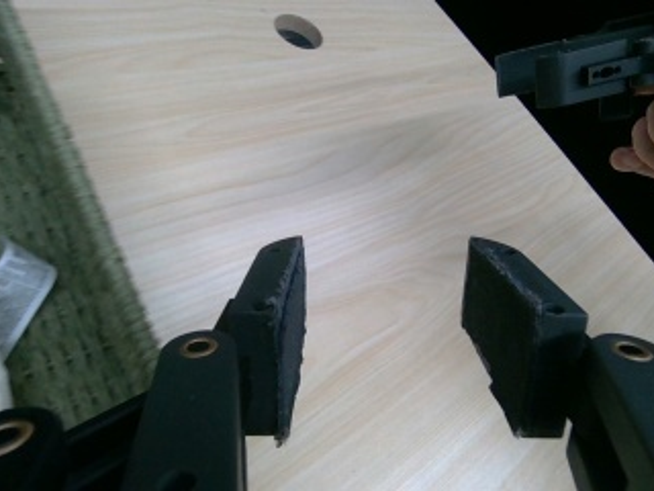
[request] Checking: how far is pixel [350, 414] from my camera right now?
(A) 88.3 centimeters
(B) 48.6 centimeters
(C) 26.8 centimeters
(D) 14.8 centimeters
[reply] (C) 26.8 centimeters
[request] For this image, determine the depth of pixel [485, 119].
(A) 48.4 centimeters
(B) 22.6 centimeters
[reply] (A) 48.4 centimeters
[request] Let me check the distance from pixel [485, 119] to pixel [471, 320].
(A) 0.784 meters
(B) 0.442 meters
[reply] (B) 0.442 meters
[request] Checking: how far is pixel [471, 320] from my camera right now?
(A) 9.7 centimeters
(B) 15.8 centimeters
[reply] (A) 9.7 centimeters
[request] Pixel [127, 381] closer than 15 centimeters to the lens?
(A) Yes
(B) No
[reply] (B) No
